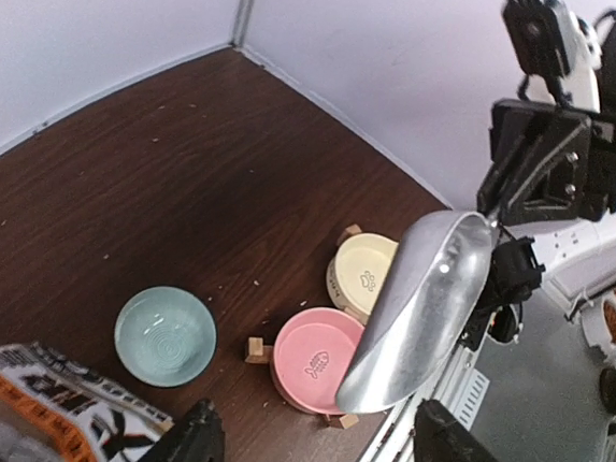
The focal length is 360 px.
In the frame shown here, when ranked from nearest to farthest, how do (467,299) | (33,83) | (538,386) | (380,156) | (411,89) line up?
(467,299)
(33,83)
(538,386)
(411,89)
(380,156)

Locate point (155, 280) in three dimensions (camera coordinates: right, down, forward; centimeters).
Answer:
(-19.5, 6.4, 43.2)

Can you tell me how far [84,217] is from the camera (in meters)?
0.443

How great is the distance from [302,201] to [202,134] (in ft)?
0.689

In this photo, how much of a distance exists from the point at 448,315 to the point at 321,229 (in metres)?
0.410

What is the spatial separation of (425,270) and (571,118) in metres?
0.134

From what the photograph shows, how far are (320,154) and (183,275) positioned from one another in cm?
33.9

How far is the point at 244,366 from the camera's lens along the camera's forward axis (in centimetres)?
41.0

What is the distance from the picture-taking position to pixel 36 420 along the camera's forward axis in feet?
0.398

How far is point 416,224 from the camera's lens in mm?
165

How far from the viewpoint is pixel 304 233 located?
543 mm

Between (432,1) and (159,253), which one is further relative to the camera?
(432,1)

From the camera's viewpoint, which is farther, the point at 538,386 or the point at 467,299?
the point at 538,386

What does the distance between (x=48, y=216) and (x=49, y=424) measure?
402 mm

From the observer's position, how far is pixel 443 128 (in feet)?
2.132

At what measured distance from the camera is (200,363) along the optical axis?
0.359m

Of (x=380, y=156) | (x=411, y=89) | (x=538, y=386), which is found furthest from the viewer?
(x=380, y=156)

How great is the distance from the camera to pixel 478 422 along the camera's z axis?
44.8cm

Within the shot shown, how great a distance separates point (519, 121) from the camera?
0.191 meters

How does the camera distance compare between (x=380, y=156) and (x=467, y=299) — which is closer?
(x=467, y=299)

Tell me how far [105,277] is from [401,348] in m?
0.401

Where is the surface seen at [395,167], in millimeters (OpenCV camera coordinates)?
(173, -127, 699)

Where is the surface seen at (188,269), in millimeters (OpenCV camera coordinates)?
(-157, 50, 456)
